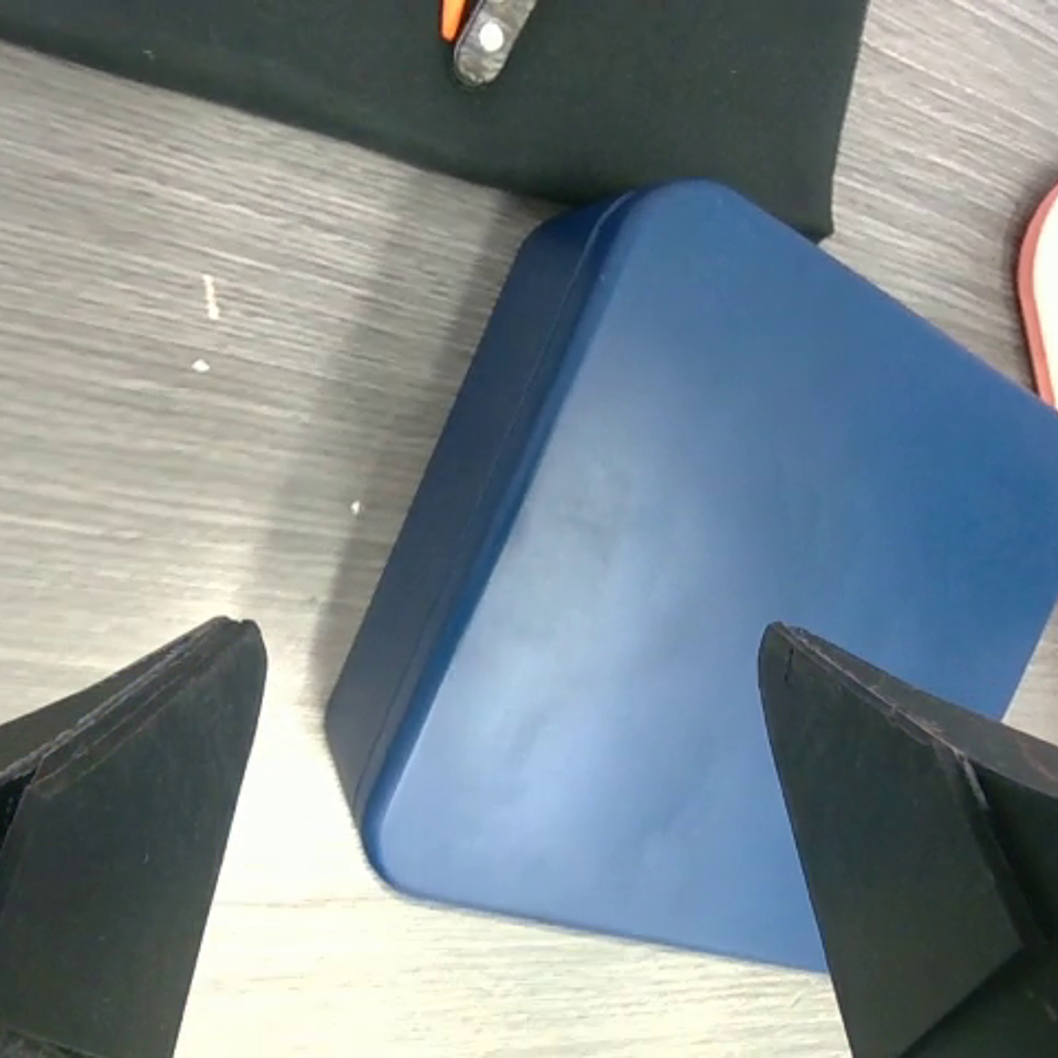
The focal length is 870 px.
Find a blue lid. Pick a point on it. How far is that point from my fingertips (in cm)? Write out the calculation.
Where the fingertips would meet: at (509, 639), depth ~ 14.9 cm
Blue lid: at (763, 446), depth ~ 20.8 cm
Ahead = object depth - fingertip depth = 20.8 - 14.9 = 5.9 cm
Right of the fingertips ~ 6.0 cm
Down from the fingertips ~ -3.9 cm
Distance = sqrt(ahead**2 + right**2 + down**2) = sqrt(5.9**2 + 6.0**2 + (-3.9)**2) = 9.3 cm
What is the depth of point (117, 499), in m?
0.221
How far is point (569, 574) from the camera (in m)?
0.197
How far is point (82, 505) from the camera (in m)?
0.219
